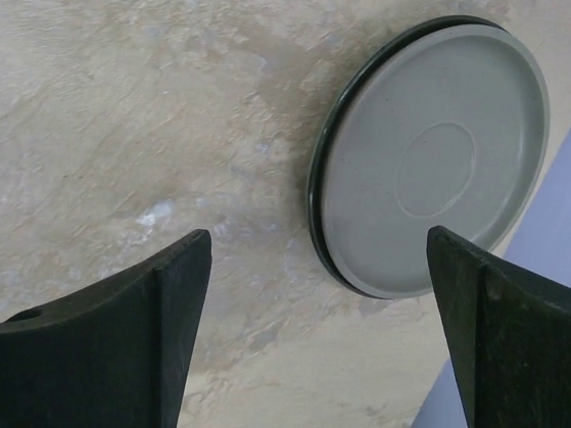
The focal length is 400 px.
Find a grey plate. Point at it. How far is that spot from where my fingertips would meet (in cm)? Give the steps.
Where the fingertips would meet: pixel (315, 231), depth: about 15.0 cm
Grey plate: pixel (439, 141), depth: about 21.1 cm
Forward = object depth - fingertip depth = 21.1 - 15.0 = 6.1 cm
Right of the fingertips: about 6.5 cm
Down from the fingertips: about -4.0 cm
Total distance = sqrt(forward^2 + right^2 + down^2) = sqrt(6.1^2 + 6.5^2 + (-4.0)^2) = 9.8 cm
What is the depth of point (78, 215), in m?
0.152
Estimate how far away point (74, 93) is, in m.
0.137
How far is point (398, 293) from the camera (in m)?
0.223
